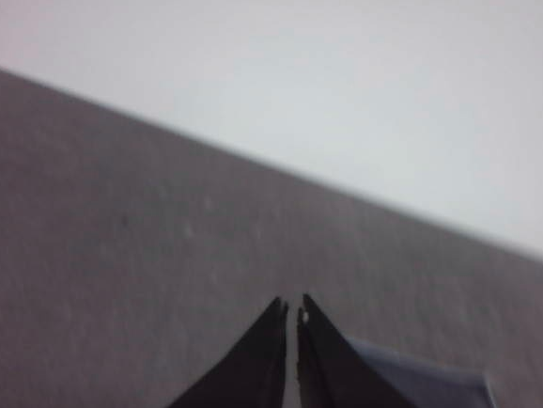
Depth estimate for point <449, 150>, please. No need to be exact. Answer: 31 in
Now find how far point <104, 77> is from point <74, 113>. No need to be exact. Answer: 3 in
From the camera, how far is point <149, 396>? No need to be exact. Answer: 14 in
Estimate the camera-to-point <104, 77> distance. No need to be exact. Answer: 28 in
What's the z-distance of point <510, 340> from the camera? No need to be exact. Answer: 25 in
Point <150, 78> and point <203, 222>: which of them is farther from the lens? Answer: Point <150, 78>
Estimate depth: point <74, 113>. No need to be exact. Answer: 27 in
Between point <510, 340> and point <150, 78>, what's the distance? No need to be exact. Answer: 28 in
